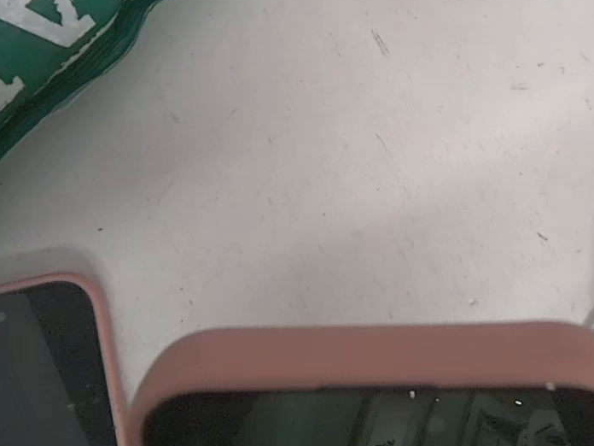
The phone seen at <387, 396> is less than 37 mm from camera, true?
No.
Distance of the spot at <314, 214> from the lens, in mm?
Roughly 228 mm from the viewpoint.
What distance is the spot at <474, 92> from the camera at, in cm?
The depth is 24.2 cm.
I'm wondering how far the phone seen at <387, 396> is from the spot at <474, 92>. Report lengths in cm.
My estimate is 19.1 cm.
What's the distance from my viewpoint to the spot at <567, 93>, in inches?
The depth is 9.9 in.
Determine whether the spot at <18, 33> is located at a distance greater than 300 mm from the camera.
No.
